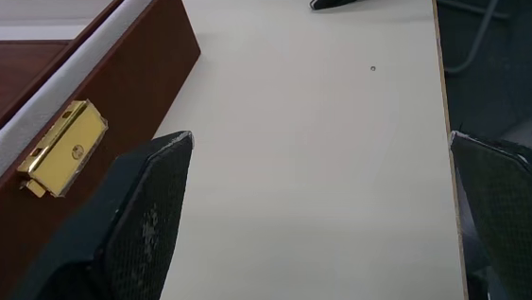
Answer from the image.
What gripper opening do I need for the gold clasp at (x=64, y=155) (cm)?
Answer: 1.8 cm
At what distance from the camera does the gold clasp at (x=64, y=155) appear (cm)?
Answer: 13.2 cm
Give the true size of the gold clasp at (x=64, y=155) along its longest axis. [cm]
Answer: 3.7 cm
